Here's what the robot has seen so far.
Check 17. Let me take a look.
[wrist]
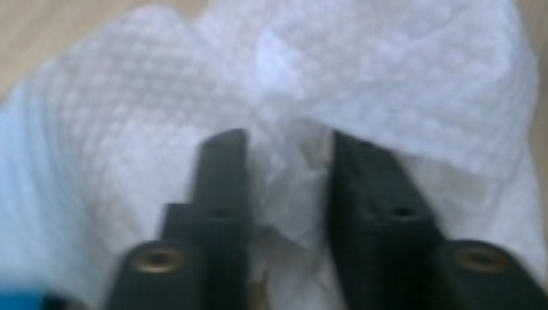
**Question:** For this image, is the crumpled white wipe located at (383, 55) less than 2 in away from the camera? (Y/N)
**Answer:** N.

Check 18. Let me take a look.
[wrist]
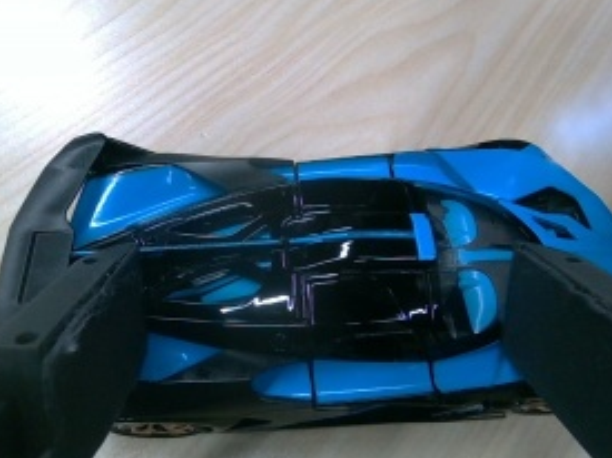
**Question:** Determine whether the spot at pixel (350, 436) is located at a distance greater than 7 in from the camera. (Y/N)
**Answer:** N.

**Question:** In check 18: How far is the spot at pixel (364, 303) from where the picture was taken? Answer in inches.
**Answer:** Around 3.5 in.

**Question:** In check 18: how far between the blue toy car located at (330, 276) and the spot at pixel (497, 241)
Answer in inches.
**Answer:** Around 1.4 in.

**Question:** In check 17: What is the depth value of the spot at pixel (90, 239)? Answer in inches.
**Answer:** Around 3.5 in.

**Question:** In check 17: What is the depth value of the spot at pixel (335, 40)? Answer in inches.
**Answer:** Around 4.0 in.

